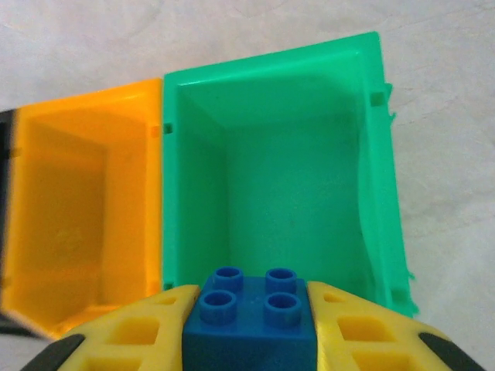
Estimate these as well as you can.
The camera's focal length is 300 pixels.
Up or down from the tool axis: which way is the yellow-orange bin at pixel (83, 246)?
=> In the gripper's own frame, the vertical direction toward the yellow-orange bin at pixel (83, 246) is down.
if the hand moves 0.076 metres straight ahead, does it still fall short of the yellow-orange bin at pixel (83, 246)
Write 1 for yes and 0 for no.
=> 1
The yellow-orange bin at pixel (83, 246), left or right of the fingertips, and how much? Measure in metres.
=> It's 0.135 metres left.
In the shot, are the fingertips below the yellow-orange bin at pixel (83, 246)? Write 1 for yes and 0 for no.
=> 1.
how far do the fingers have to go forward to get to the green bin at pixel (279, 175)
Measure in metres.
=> Around 0.142 metres forward.
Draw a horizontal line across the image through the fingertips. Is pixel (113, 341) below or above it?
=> In the image, pixel (113, 341) is below the fingertips.
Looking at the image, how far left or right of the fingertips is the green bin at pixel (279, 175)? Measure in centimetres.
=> Roughly 2.5 centimetres right for the green bin at pixel (279, 175).
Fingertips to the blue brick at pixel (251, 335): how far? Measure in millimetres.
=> The blue brick at pixel (251, 335) is 28 millimetres away.
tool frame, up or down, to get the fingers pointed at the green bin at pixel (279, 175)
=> In the end effector's frame, pointing straight at the green bin at pixel (279, 175) requires the gripper to move down.
